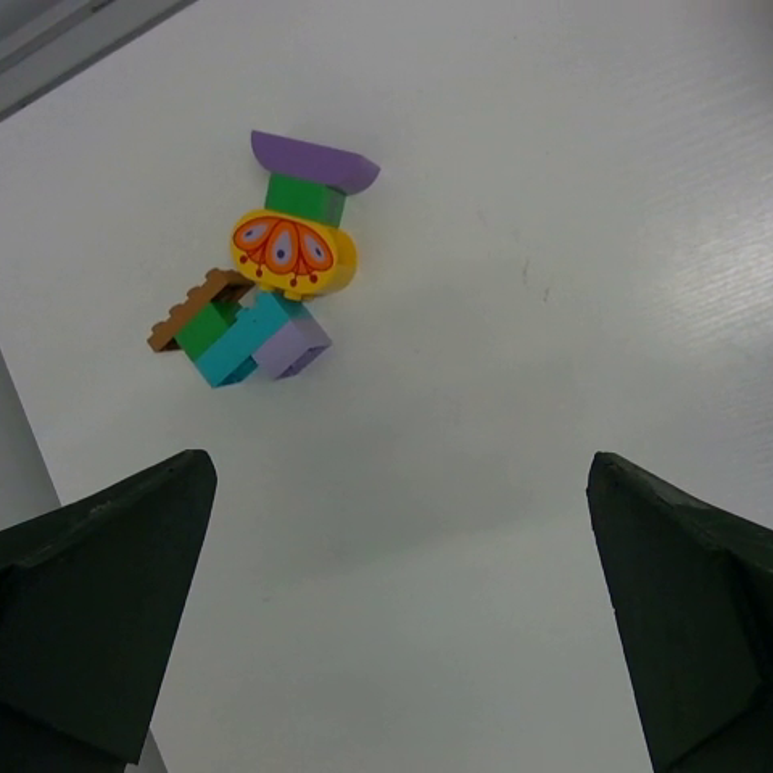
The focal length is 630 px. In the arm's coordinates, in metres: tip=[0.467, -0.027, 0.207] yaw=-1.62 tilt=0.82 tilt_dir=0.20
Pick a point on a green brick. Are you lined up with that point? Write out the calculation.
Green brick: at (297, 197)
Spot straight below the gripper: (508, 389)
Error right in the picture ≈ -0.106 m
Error up in the picture ≈ 0.102 m
Picture right, in the arm's axes = (cos(yaw), sin(yaw)) = (cos(-1.62), sin(-1.62)) = (-0.049, -0.999)
Picture up, in the arm's axes = (-sin(yaw), cos(yaw)) = (0.999, -0.049)
Move = error right × picture right + error up × picture up = -0.106 × (-0.049, -0.999) + 0.102 × (0.999, -0.049) = (0.107, 0.101) m
New position = tip + move = (0.467, -0.027) + (0.107, 0.101) = (0.574, 0.074) m
Distance to move = √(0.107² + 0.101²) = 0.147 m
Lined up (within 0.02 m)? 0.147 ≥ 0.02, so no
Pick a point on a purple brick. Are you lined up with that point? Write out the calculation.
Purple brick: at (297, 345)
Spot straight below the gripper: (508, 389)
Error right in the picture ≈ -0.110 m
Error up in the picture ≈ 0.025 m
Picture right, in the arm's axes = (cos(yaw), sin(yaw)) = (cos(-1.62), sin(-1.62)) = (-0.049, -0.999)
Picture up, in the arm's axes = (-sin(yaw), cos(yaw)) = (0.999, -0.049)
Move = error right × picture right + error up × picture up = -0.110 × (-0.049, -0.999) + 0.025 × (0.999, -0.049) = (0.030, 0.109) m
New position = tip + move = (0.467, -0.027) + (0.030, 0.109) = (0.497, 0.082) m
Distance to move = √(0.030² + 0.109²) = 0.113 m
Lined up (within 0.02 m)? 0.113 ≥ 0.02, so no
